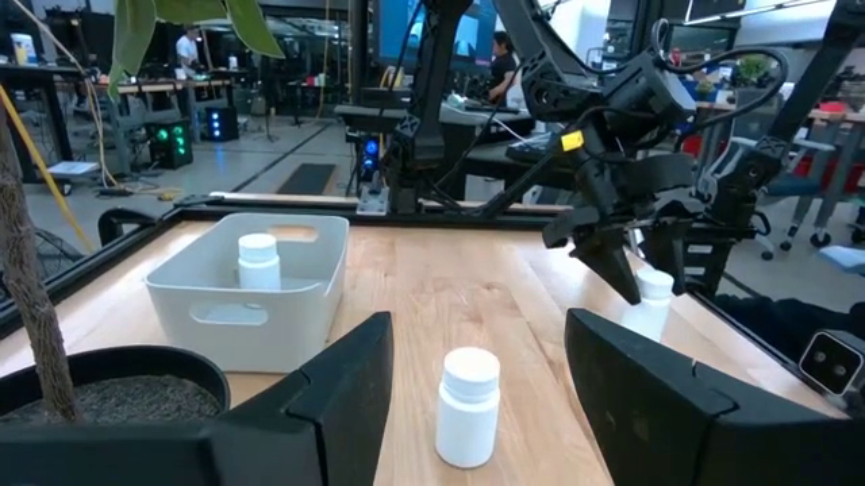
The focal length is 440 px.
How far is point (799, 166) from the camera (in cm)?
324.6
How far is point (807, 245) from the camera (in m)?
3.324
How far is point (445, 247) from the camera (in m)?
0.674
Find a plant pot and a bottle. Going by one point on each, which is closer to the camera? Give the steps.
Plant pot: at (133, 362), depth ≈ 24.8 cm
Bottle: at (469, 396), depth ≈ 27.7 cm
Comparison: 24.8 < 27.7
Closer: plant pot
